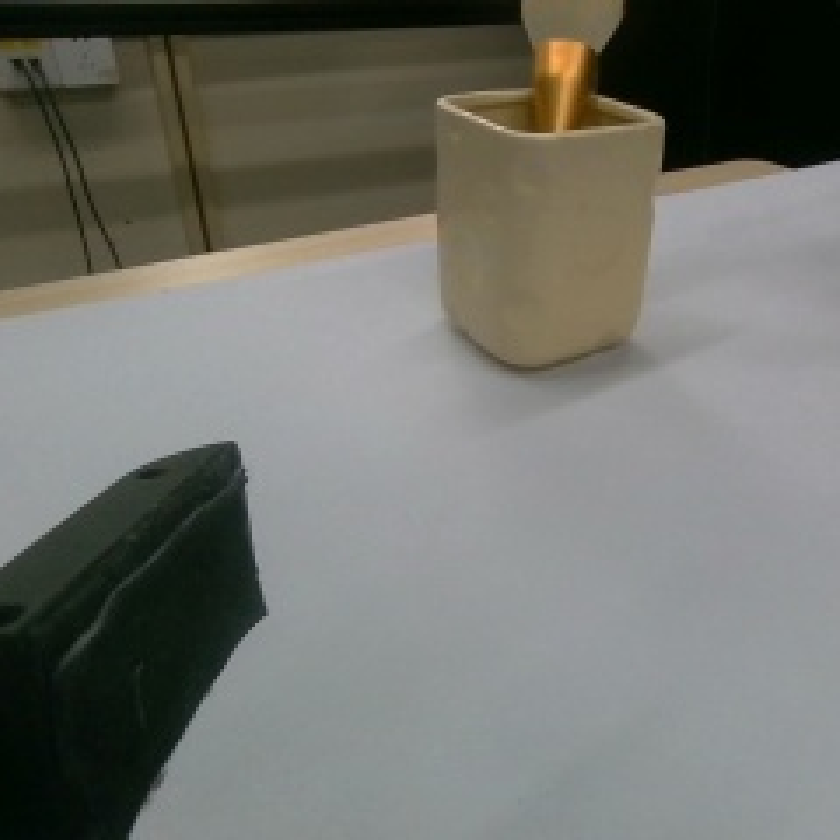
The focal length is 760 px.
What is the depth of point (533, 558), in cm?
25.3
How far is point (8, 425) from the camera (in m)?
0.302
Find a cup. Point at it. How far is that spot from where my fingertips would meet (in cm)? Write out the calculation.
Where the fingertips would meet: pixel (598, 469), depth ≈ 11.4 cm
Cup: pixel (547, 222), depth ≈ 30.9 cm
Ahead = object depth - fingertip depth = 30.9 - 11.4 = 19.5 cm
Right of the fingertips ≈ -0.4 cm
Down from the fingertips ≈ -8.8 cm
Total distance = √(ahead² + right² + down²) = √(19.5² + (-0.4)² + (-8.8)²) = 21.4 cm
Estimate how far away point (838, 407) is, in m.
0.342
